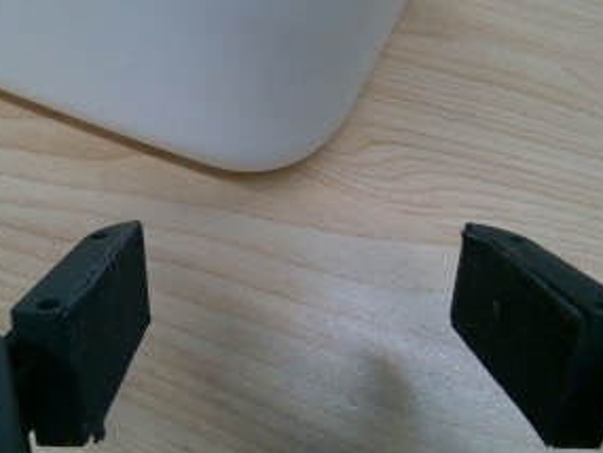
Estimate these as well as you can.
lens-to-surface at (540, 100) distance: 18.3 centimeters
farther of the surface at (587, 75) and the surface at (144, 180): the surface at (587, 75)
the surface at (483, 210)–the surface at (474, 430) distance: 6.8 centimeters
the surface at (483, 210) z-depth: 15.3 centimeters
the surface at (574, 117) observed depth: 18.0 centimeters
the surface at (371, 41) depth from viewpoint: 12.3 centimeters
